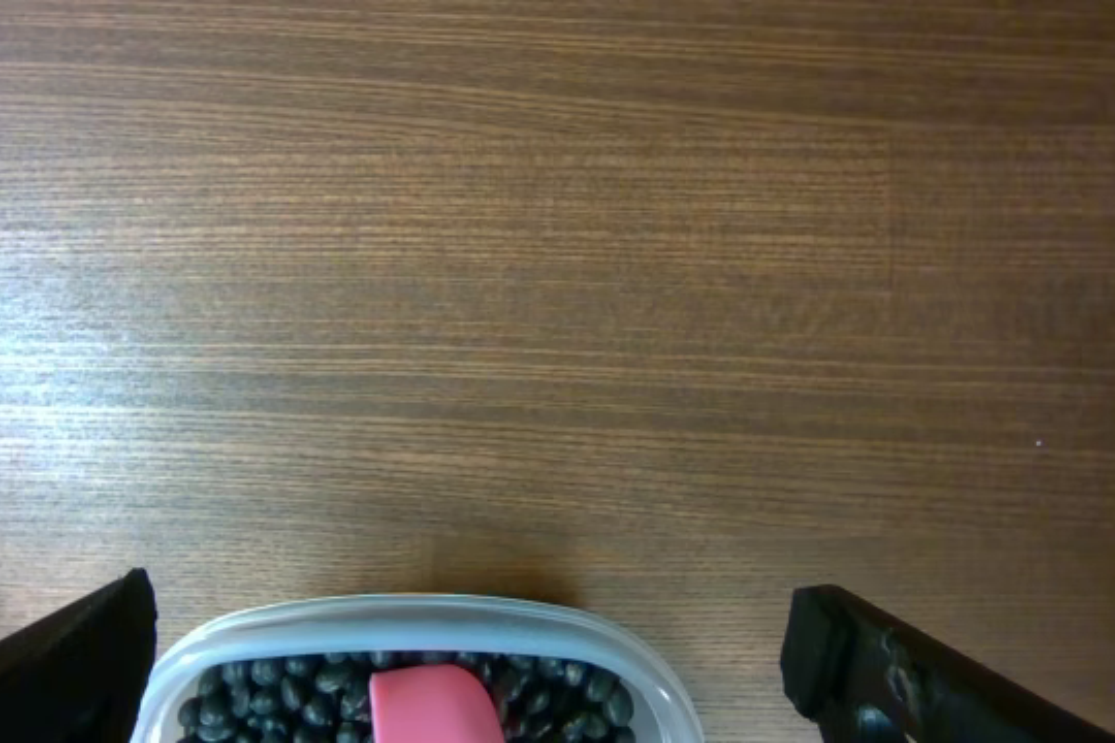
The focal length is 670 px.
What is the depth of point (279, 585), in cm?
25.0
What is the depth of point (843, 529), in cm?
24.4
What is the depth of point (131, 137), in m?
0.253
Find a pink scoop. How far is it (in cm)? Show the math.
Pixel: (430, 698)
Opposite edges: (372, 703), (490, 703)
Size in the image = 490 − 372 = 118 px
Physical size ≈ 3.4 cm
Depth = focal length × physical size / size in the image = 670 × 3.4 / 118 = 19.3 cm
